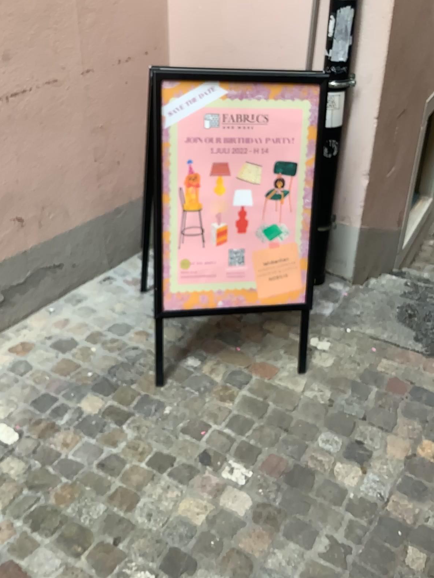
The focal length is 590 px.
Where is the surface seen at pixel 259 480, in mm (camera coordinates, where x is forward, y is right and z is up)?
(1916, 135, -607)

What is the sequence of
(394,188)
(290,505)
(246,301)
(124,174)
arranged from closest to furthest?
(290,505) < (246,301) < (124,174) < (394,188)

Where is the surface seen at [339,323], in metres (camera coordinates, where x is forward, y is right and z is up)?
(2.80, 0.57, -0.16)

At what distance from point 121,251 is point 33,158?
865 mm

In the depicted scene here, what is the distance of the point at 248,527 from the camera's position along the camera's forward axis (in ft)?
5.79

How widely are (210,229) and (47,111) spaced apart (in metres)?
0.83

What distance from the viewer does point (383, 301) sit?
302cm

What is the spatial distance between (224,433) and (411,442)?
2.18 feet

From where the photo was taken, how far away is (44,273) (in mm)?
2626

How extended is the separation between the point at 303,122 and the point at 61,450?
4.68 feet

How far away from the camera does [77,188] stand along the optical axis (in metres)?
2.64

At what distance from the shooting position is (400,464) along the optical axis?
80.6 inches

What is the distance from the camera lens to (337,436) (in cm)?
213

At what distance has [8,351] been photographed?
7.79 feet

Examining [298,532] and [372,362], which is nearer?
[298,532]

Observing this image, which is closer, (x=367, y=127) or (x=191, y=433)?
(x=191, y=433)

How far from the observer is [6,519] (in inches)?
67.6

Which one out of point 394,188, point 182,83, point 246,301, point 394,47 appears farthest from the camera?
point 394,188

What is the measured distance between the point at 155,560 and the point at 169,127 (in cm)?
137

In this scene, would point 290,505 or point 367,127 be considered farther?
point 367,127

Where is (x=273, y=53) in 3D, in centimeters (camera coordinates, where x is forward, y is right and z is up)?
(267, 26, 107)

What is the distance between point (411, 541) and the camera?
5.84 ft

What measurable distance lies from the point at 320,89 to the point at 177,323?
113 cm
